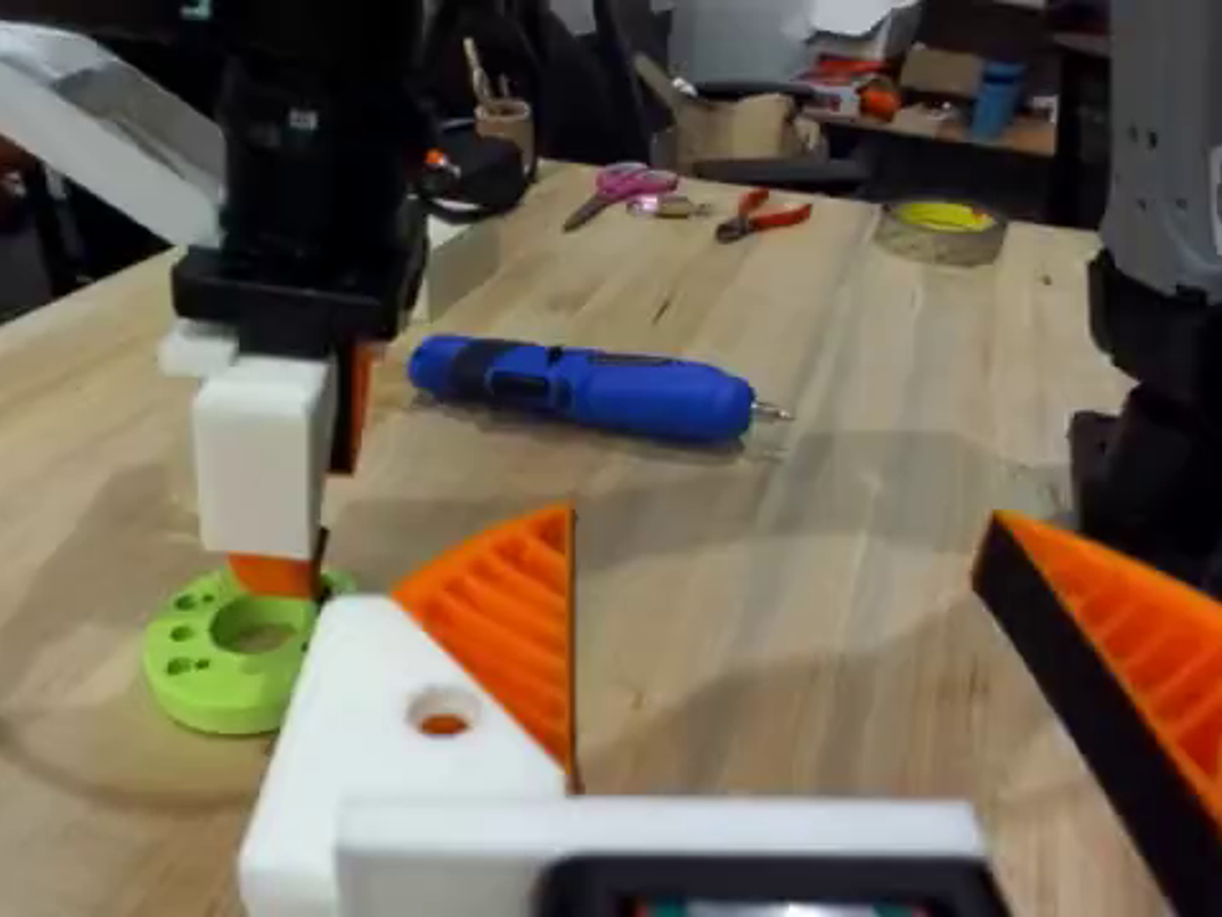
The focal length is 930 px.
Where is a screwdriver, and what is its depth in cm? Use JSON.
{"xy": [653, 396], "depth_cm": 51.4}
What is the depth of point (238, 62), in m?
0.260
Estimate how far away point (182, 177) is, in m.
0.275
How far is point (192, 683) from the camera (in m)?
0.349
